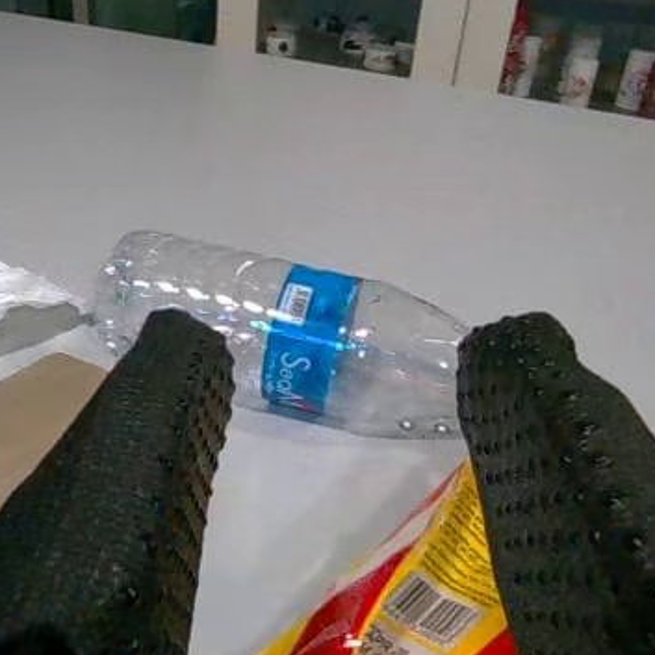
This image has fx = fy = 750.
Give an estimate of the overall length of the blue label at 310,323. Roughly is fine.
5 cm.

How far does the camera sit from the blue label at 310,323? Roughly is fine.
25 cm.

